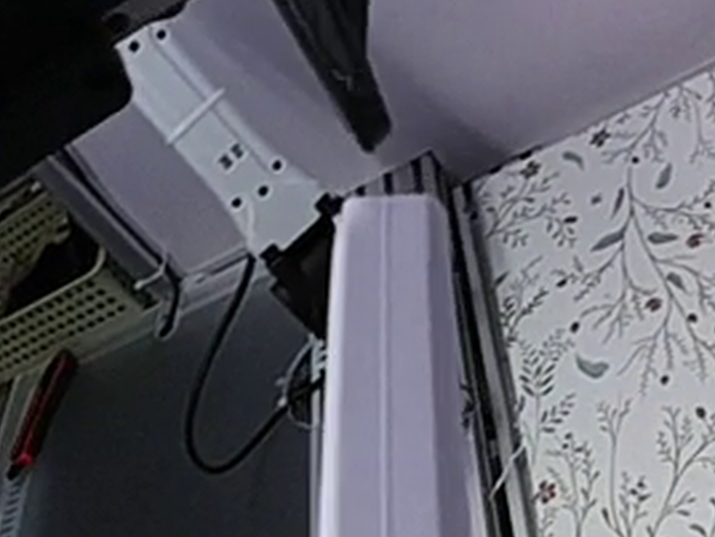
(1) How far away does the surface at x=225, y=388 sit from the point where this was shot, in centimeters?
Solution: Roughly 77.1 cm from the viewpoint.
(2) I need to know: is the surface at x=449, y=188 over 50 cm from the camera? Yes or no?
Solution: yes
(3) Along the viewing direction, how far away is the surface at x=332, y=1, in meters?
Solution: Depth: 0.137 m.
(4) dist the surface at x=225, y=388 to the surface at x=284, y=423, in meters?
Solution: Estimated: 0.090 m.
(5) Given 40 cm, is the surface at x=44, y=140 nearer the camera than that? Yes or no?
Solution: yes
